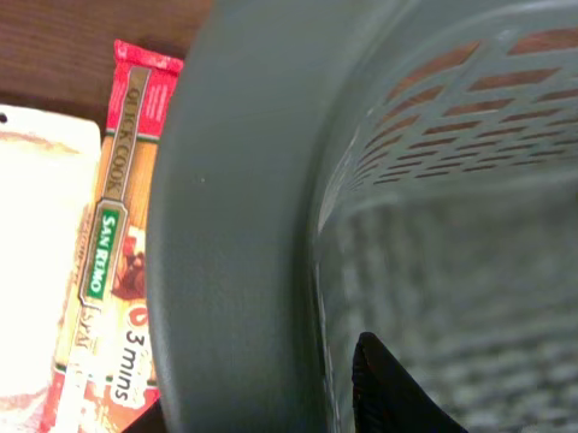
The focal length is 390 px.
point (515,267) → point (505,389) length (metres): 0.099
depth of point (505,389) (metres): 0.308
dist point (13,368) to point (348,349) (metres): 0.260
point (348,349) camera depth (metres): 0.302
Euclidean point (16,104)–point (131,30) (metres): 0.112
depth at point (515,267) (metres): 0.312
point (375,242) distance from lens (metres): 0.303
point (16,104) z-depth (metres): 0.329
